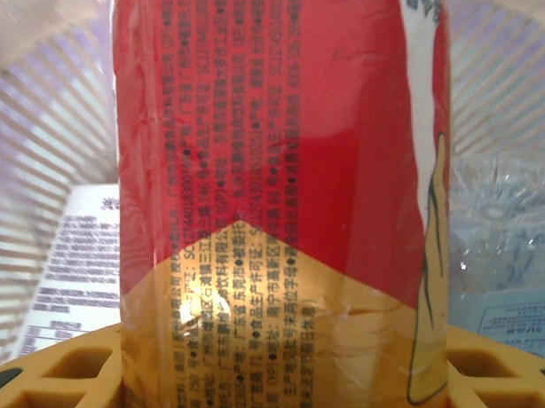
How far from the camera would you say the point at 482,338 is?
Around 2.9 in.

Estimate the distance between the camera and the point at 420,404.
Around 2.2 in.

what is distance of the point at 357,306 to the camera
Around 2.1 in.

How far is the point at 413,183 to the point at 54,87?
Around 5.2 in.

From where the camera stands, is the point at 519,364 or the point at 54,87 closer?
The point at 519,364.

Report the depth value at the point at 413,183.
Around 2.2 in.

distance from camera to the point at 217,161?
Around 2.1 in.

